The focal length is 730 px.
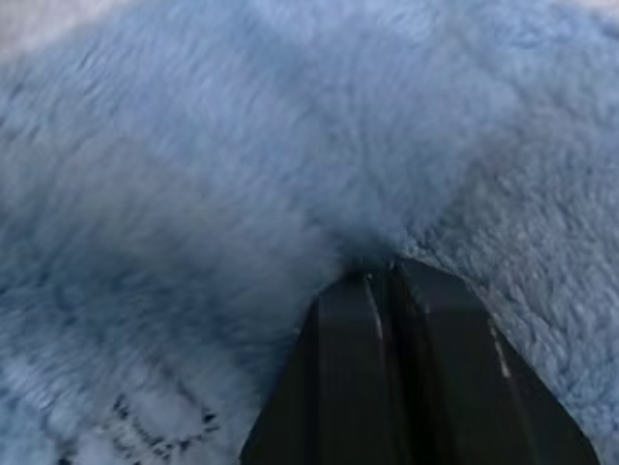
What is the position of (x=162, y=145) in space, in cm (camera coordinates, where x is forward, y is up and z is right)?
(9.4, 1.1, -1.9)

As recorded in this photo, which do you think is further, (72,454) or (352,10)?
(352,10)

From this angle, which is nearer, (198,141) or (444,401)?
(444,401)

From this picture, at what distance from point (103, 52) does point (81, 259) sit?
0.099 feet

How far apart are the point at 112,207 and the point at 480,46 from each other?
0.06m

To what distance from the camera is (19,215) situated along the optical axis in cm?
8.4

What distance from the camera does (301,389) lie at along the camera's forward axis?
0.07m

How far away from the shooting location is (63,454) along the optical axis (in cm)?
7.5

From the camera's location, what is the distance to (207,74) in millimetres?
101

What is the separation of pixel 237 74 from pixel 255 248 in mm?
27

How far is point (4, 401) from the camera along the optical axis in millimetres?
76

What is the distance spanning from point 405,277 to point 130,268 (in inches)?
1.26

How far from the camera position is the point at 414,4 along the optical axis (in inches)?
4.18

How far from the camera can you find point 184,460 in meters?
0.08

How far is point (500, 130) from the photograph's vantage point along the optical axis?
0.10 m

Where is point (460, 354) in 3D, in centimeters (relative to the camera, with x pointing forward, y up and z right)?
(6.9, -1.2, 1.4)

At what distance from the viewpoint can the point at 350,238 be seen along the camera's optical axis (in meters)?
0.10

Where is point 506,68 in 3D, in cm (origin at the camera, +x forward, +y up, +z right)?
(10.3, 2.3, 2.8)

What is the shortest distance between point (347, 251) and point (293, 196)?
0.034ft

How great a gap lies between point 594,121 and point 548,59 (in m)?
0.01
